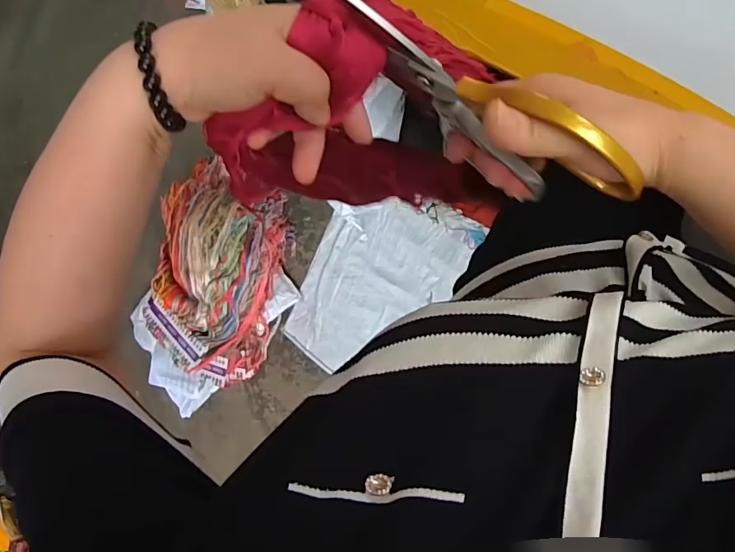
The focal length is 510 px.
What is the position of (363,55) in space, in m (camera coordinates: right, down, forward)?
(-0.005, -0.116, 0.255)

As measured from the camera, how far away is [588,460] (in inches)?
7.57

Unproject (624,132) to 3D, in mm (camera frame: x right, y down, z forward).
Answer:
(137, -77, 242)

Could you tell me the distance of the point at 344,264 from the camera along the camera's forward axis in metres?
1.294

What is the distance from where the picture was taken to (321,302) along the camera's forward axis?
133.7 cm

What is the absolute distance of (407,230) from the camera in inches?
47.54

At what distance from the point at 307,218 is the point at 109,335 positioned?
3.523 feet

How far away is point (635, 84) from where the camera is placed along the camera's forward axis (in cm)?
36.5

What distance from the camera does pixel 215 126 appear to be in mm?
279

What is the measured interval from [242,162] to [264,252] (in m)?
1.103

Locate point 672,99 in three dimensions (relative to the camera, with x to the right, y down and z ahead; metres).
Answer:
(0.250, -0.145, 0.351)

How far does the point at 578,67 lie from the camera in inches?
15.20

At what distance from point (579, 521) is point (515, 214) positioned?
41.6cm

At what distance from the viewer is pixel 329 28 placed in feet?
0.791

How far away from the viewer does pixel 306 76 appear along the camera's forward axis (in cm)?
25.0

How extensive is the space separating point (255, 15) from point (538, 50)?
27.5 centimetres
